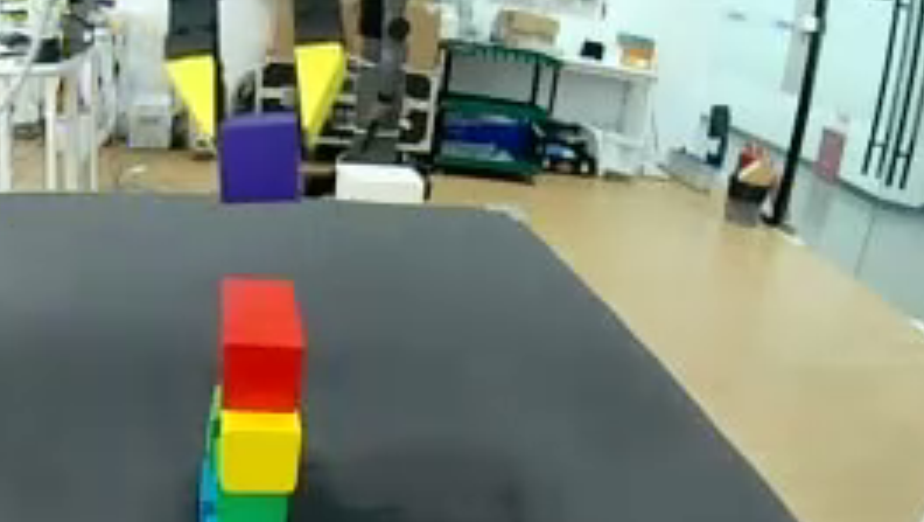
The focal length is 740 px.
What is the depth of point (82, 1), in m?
2.085
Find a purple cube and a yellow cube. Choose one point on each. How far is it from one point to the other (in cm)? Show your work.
Purple cube: pixel (260, 138), depth ≈ 26.8 cm
Yellow cube: pixel (260, 443), depth ≈ 28.0 cm
Offset across the image ≈ 11.5 cm
Depth offset = 28.0 - 26.8 = 1.2 cm
Distance = √(offset across the image² + depth offset²) = √(11.5² + 1.2²) = 11.6 cm
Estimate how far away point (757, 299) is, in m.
2.840
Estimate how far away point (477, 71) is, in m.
4.285
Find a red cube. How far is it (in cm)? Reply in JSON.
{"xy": [260, 338], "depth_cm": 27.9}
